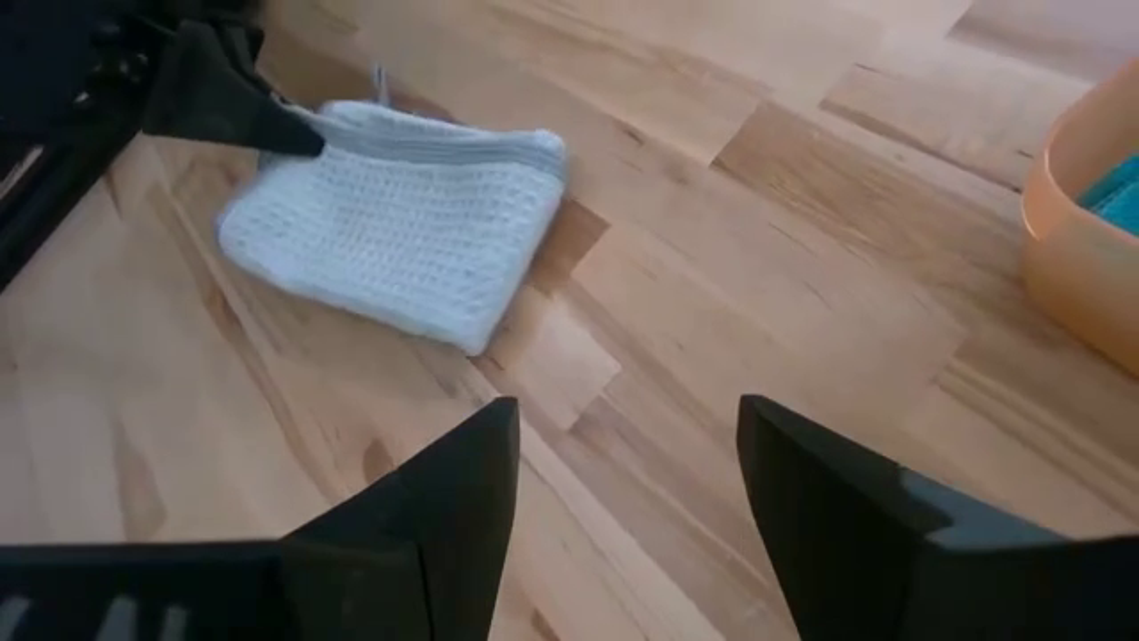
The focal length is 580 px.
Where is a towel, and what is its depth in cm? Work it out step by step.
Pixel: (388, 228)
Endpoints: (354, 312), (420, 119)
Size in pixels = √((420 − 354)² + (312 − 119)²) = 204 px
Physical size ≈ 10.1 cm
Depth = focal length × physical size ÷ size in pixels = 580 × 10.1 ÷ 204 = 28.7 cm
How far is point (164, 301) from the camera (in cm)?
38.2
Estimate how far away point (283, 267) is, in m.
0.290
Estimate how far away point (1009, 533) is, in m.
0.058
